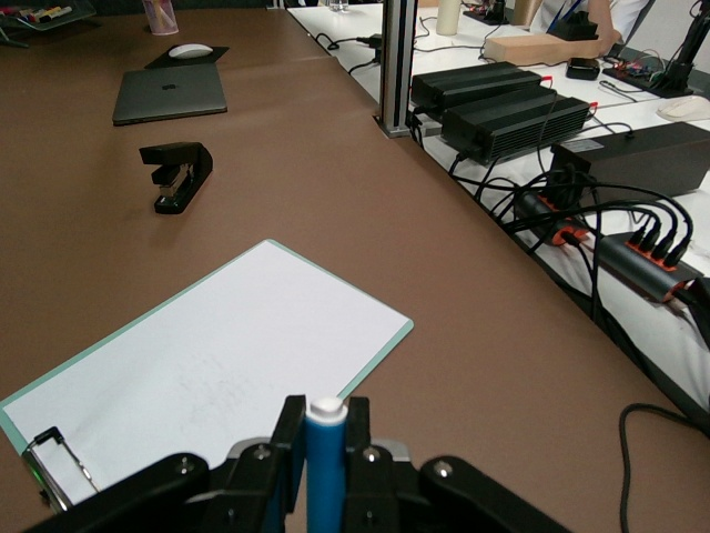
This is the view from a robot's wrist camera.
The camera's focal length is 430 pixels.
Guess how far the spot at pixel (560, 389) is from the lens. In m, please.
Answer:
0.376 metres
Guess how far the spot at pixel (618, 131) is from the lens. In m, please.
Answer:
0.800 metres
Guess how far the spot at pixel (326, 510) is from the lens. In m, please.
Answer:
0.144 metres
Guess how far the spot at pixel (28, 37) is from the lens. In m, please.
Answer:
1.291 metres
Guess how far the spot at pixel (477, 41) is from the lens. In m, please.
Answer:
1.296 metres
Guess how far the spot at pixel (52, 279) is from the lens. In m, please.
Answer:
0.480 metres
